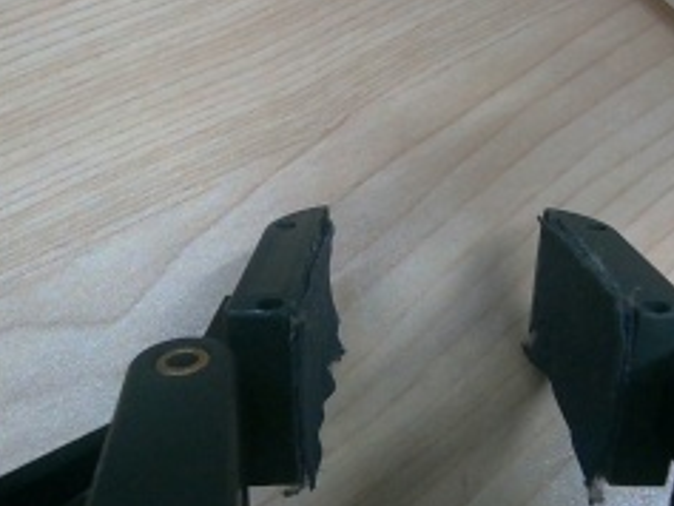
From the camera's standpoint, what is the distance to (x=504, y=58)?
0.133m

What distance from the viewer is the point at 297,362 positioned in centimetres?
7.4

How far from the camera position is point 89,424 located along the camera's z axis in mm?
105

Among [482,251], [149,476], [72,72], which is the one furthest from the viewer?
[72,72]

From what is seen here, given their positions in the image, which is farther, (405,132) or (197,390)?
(405,132)

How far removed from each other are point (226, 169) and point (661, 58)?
3.85 inches

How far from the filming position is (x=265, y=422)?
7.5 cm

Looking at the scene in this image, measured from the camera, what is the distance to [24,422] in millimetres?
106

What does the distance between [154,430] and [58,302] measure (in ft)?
0.209

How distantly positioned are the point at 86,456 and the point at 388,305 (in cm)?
5.7

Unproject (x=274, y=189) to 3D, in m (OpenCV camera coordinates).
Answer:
(-0.012, -0.013, 0.122)

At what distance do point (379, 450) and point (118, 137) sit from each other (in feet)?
0.266

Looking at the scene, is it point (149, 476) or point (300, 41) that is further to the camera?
point (300, 41)

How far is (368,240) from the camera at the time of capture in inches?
4.57

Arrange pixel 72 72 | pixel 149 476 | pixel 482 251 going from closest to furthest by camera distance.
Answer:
pixel 149 476
pixel 482 251
pixel 72 72

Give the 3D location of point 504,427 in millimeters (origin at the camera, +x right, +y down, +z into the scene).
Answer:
(28, 29, 101)

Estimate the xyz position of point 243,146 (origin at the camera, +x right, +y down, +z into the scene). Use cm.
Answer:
(-1.9, -2.2, 12.7)

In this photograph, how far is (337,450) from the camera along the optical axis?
101 mm

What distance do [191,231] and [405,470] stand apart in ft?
0.191

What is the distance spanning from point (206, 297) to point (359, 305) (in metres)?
0.028

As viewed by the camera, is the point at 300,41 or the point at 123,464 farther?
the point at 300,41

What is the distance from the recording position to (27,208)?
0.404ft

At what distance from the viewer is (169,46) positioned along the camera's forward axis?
0.455ft
